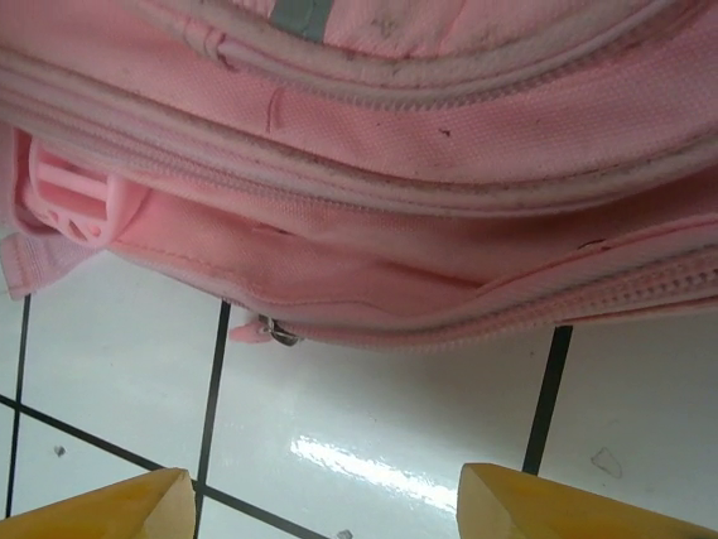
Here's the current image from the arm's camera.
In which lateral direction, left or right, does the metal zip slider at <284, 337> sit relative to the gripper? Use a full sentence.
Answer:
The lateral correction needed for the metal zip slider at <284, 337> is to the left.
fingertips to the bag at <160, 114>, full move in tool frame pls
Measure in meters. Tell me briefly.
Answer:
Move 0.037 meters left, 0.061 meters up and 0.053 meters forward.
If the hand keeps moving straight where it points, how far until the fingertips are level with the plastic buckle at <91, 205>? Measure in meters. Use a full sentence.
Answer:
The approach-axis offset between the TCP and the plastic buckle at <91, 205> is 0.070 meters.
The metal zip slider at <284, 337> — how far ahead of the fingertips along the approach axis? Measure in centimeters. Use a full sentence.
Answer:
The forward distance from the fingertips along the gripper's axis to the metal zip slider at <284, 337> is 6.6 centimeters.
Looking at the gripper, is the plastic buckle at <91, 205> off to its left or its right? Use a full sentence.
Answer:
To reach the plastic buckle at <91, 205>, the hand has to go left.
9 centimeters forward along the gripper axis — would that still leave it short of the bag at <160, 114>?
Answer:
nope
